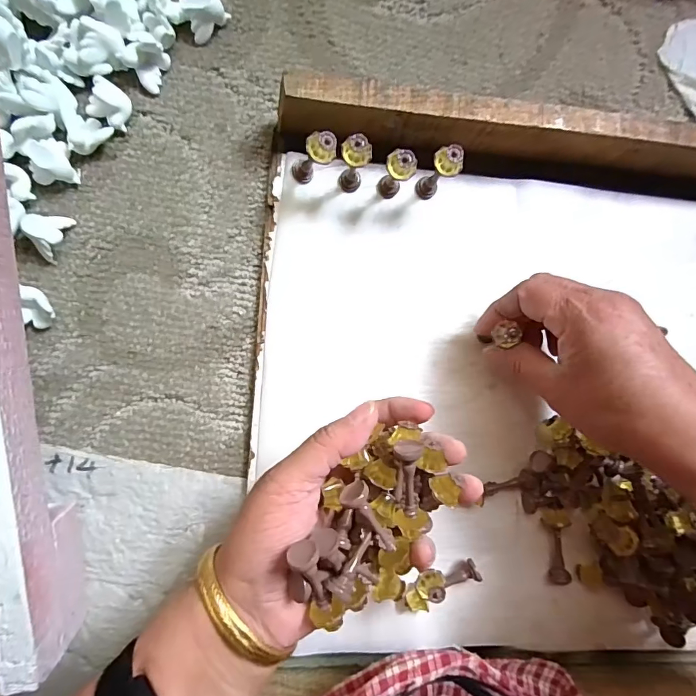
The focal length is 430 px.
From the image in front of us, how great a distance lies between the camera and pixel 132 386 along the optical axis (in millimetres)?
293

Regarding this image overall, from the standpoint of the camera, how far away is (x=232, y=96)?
30.5cm

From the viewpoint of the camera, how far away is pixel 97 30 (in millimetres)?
274

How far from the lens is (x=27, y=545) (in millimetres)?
228

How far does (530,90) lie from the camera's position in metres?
0.337

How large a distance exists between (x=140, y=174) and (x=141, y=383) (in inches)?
5.69

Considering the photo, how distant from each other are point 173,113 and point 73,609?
332mm

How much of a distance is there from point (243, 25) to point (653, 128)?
29.5 cm

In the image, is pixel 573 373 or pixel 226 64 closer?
pixel 573 373

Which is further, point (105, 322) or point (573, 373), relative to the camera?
point (105, 322)

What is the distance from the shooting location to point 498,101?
280mm

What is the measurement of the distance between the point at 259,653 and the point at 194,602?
0.040 metres

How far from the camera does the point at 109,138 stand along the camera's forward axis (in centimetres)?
29.0

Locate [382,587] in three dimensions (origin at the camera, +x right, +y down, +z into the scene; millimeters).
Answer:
(18, 124, 222)

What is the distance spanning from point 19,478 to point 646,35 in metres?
0.543

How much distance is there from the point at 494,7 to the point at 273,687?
0.514 meters

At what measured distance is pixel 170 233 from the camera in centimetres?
29.8

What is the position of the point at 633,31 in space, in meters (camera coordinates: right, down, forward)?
(0.234, -0.259, 0.352)

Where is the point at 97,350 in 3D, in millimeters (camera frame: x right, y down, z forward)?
(-170, 2, 291)

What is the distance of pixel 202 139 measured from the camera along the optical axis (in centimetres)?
30.3

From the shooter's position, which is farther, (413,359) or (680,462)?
(413,359)
